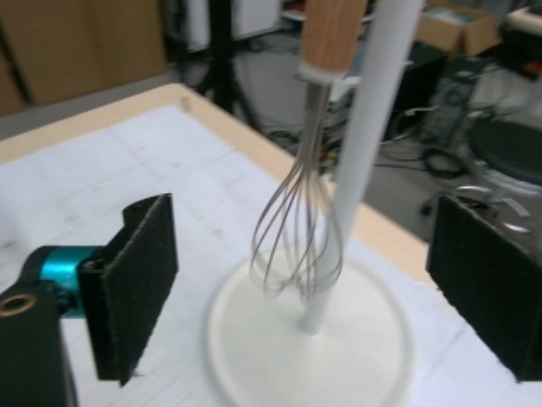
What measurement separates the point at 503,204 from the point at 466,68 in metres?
0.62

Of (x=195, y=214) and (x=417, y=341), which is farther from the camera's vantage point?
(x=195, y=214)

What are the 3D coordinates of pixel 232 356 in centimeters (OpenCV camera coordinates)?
(-3.6, 14.3, 34.3)

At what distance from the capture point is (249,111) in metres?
1.56

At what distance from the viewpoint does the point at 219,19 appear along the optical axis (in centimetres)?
138.4

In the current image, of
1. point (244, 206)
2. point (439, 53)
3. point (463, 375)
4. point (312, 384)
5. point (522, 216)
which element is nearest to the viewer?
point (312, 384)

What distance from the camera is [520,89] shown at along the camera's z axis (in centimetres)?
233.4

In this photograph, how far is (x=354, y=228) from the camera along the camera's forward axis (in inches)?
19.17

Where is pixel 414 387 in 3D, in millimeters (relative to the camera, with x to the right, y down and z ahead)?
(132, 170, 341)

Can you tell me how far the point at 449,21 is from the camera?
227.1 centimetres

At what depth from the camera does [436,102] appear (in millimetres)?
1654

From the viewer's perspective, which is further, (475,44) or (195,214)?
(475,44)

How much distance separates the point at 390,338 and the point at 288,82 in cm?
214.6

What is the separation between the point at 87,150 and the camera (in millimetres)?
588

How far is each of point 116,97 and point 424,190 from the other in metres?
1.63

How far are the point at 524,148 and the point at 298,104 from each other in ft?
4.22

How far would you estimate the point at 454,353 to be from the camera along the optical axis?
36.7cm

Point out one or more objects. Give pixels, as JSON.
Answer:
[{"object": "whisk", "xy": [304, 221]}]
